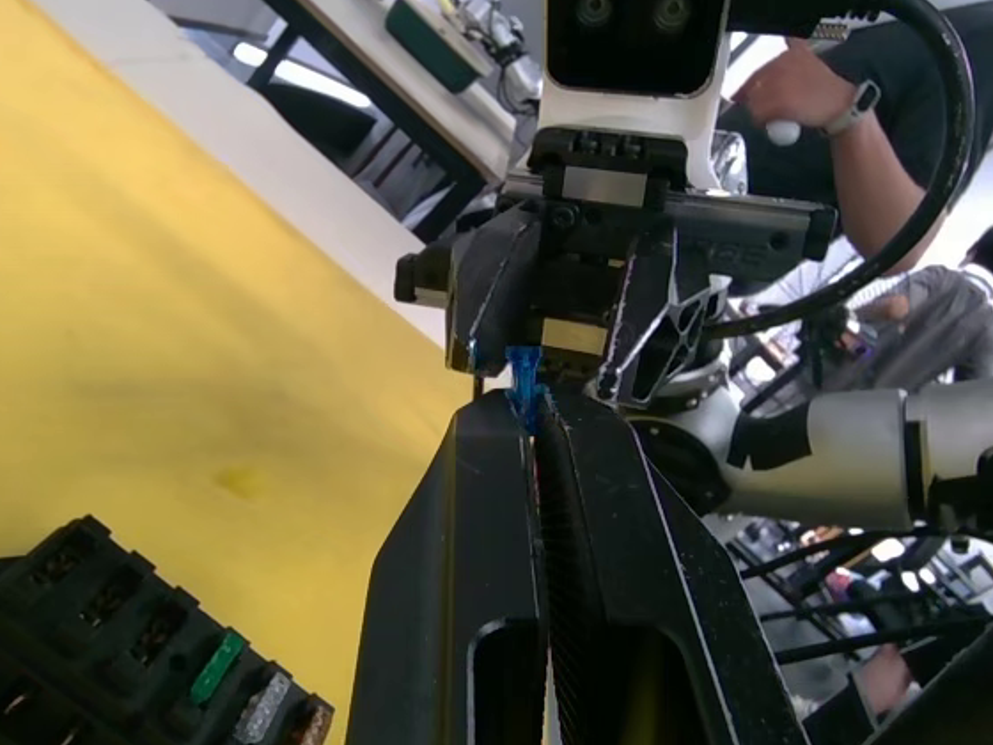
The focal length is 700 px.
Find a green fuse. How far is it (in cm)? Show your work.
Location: (233, 644)
Edges: (193, 703), (238, 635)
Span in pixels = √((238 − 193)² + (703 − 635)²) = 82 px
True span ≈ 1.9 cm
Distance from the camera = focal length × true span / span in pixels = 700 × 1.9 / 82 = 16.2 cm
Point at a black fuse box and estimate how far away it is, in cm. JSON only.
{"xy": [84, 667], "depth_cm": 15.5}
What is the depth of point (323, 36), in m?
1.145
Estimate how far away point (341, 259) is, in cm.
52.8
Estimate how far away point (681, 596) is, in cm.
6.1
